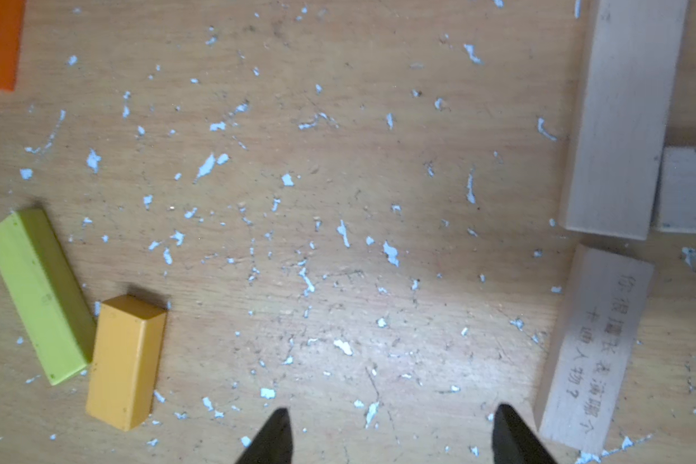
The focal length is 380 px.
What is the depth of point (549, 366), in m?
0.157
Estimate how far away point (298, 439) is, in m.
0.192
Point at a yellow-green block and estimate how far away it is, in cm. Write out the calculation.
Location: (25, 247)
Edge pixels: (10, 214), (80, 370)
Span in pixels = √((80 - 10)² + (370 - 214)²) = 171 px
Physical span ≈ 8.9 cm
Depth = focal length · physical span / span in pixels = 380 · 8.9 / 171 = 19.8 cm
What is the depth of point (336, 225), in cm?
18.0
